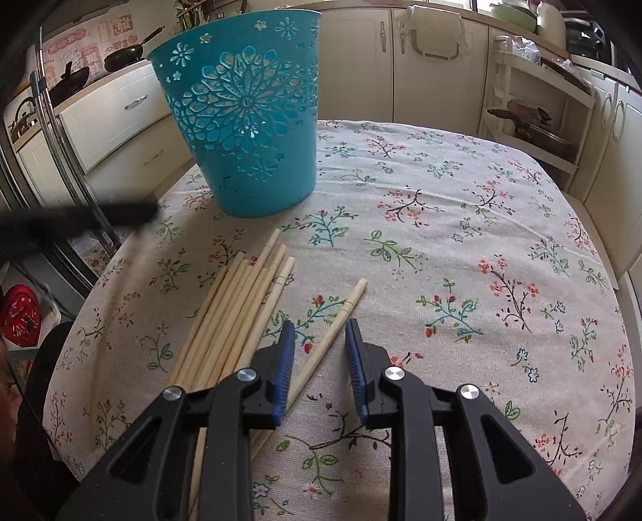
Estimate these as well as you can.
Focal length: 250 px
Estimate how far from the lens the floral cloth @ column 462, row 241 is. Give it in inches. Roughly is fine. Don't guess: give None if it isn't shown. -> 6 in
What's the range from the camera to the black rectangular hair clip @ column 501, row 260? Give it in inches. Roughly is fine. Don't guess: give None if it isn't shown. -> None
At which pixel can you see the bin, and how far away, in inches? Don't guess: give None if it isn't shown. -> column 245, row 120, 5 in
